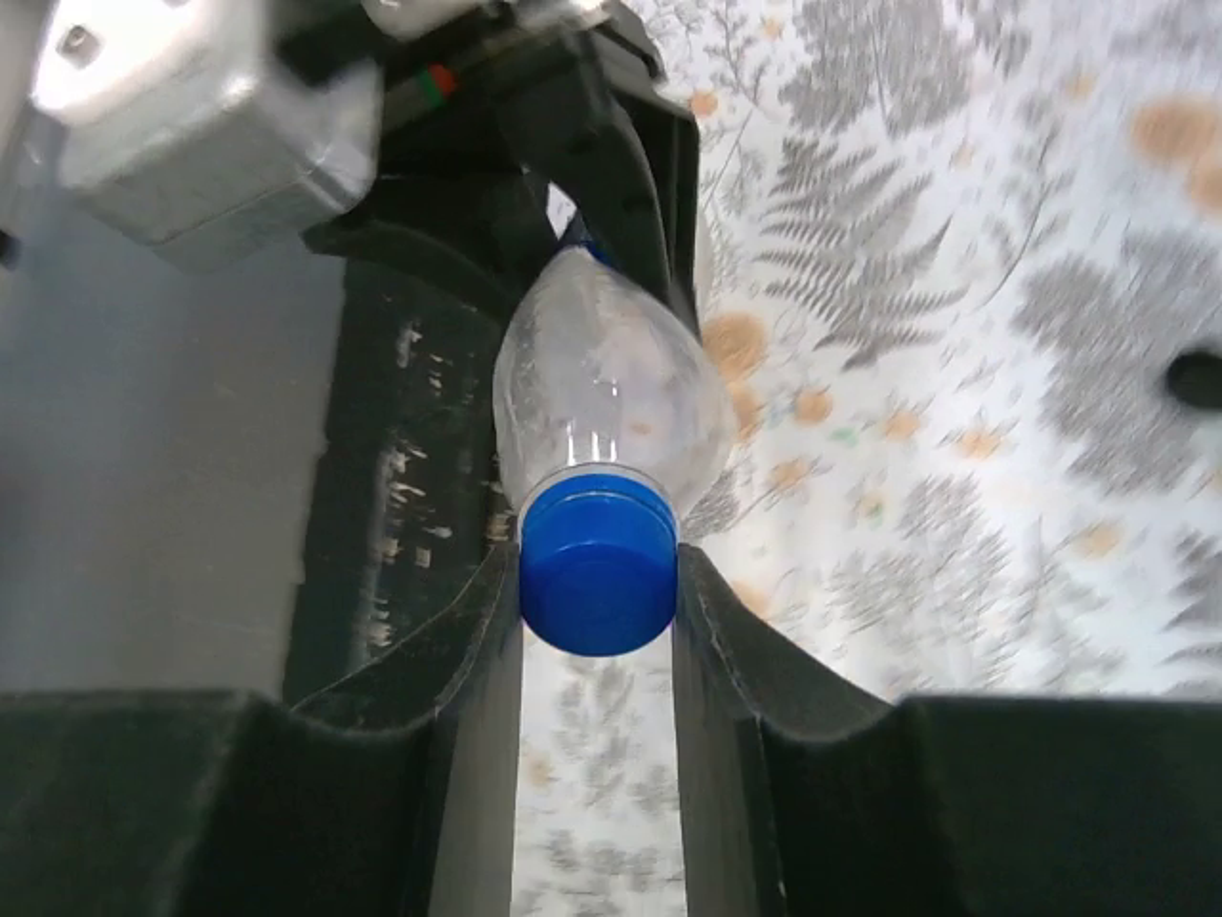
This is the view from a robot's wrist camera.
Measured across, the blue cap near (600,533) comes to 2.8 centimetres.
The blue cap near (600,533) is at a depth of 13.1 centimetres.
